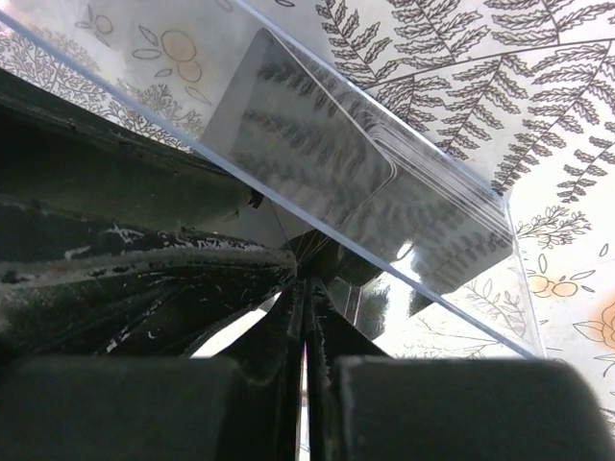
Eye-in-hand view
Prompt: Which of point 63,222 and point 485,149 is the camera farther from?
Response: point 485,149

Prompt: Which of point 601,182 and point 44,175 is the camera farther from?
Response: point 601,182

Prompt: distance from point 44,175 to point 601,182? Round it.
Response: 15cm

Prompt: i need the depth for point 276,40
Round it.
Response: It's about 12cm away.

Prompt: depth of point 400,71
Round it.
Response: Roughly 12cm from the viewpoint.

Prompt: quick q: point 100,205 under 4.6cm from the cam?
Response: no

